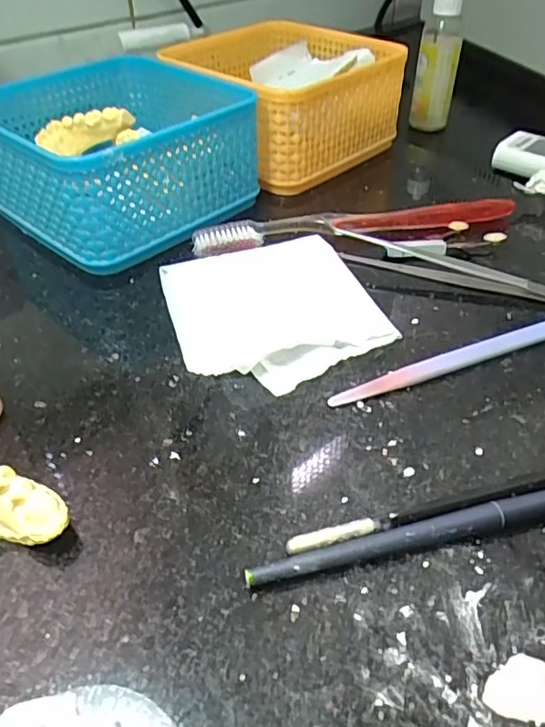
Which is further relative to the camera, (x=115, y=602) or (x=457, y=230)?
(x=457, y=230)

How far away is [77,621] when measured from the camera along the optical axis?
0.170 meters

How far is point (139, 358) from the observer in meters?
0.255

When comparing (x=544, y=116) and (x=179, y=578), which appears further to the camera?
(x=544, y=116)

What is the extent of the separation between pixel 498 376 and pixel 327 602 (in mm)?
126

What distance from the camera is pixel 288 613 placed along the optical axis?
17.1 centimetres

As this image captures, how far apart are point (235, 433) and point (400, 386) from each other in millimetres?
72

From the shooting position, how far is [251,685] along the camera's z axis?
157 mm

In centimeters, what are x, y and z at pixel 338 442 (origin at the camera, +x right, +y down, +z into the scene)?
(2.5, 3.0, 21.9)

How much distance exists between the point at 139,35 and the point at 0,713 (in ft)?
1.535

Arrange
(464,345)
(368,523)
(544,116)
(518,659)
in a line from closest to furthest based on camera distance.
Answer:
(518,659)
(368,523)
(464,345)
(544,116)

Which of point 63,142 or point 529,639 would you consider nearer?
point 529,639

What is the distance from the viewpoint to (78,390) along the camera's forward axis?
0.791 feet

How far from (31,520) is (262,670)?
0.275ft

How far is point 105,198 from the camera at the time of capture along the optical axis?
27.7 cm

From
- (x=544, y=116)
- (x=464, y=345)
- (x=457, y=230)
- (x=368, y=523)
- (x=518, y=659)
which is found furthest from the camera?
(x=544, y=116)

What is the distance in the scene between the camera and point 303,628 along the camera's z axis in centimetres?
16.8

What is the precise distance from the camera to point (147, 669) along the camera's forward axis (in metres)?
0.161

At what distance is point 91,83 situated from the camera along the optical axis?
372 millimetres

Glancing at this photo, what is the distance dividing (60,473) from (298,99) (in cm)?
23.9

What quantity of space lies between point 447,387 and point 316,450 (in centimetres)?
6.6

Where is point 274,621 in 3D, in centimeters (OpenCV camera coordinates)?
(0.1, 7.6, 17.0)

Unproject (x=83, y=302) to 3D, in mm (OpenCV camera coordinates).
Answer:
(-95, -31, 287)
